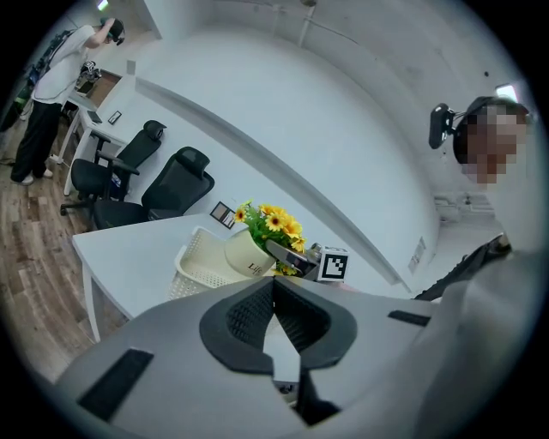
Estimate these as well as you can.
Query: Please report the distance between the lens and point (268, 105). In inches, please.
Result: About 36.4 inches.
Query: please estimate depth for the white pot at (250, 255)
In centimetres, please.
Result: About 25.3 centimetres.
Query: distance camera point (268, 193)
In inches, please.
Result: About 44.5 inches.
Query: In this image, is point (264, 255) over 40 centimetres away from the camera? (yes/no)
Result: No.
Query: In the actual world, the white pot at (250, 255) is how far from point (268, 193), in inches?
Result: About 36.2 inches.
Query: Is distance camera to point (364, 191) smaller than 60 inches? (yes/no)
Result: Yes.
